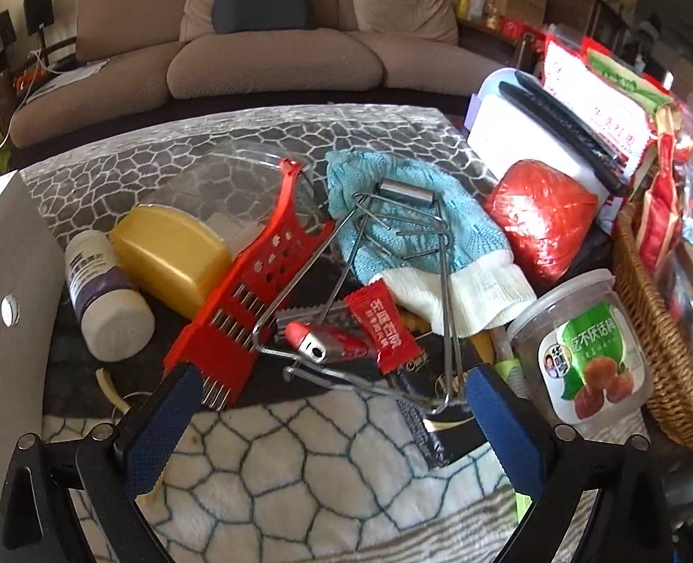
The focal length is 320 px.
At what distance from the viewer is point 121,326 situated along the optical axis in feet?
0.475

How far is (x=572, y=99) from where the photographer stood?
27.1 centimetres

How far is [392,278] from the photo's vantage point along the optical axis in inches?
6.97

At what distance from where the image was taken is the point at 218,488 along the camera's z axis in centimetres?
12.9

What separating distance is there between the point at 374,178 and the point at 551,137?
7.49 inches

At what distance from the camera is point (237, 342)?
0.514 ft

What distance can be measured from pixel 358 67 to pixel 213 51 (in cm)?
42.3

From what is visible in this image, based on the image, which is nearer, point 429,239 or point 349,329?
point 349,329

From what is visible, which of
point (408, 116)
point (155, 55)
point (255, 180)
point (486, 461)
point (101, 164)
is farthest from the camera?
point (155, 55)

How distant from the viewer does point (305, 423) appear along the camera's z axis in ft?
0.524

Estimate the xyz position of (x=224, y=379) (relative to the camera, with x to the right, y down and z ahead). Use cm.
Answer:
(-6.4, 5.2, 15.3)

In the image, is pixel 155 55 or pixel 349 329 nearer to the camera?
pixel 349 329

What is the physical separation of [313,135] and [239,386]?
298 millimetres

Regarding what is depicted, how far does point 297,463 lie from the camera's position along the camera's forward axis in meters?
0.145

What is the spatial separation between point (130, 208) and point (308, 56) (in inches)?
29.09

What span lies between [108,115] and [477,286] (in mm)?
972

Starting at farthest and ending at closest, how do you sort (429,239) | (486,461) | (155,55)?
(155,55)
(429,239)
(486,461)

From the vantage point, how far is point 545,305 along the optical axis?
0.153 m

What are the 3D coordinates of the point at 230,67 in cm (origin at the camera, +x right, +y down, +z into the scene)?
(-30.5, -57.2, 66.1)

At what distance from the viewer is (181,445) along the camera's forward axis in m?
0.139

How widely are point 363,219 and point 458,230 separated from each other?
7.1cm

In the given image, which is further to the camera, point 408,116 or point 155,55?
point 155,55

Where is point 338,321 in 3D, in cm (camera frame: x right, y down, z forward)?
(-0.5, 2.1, 17.0)
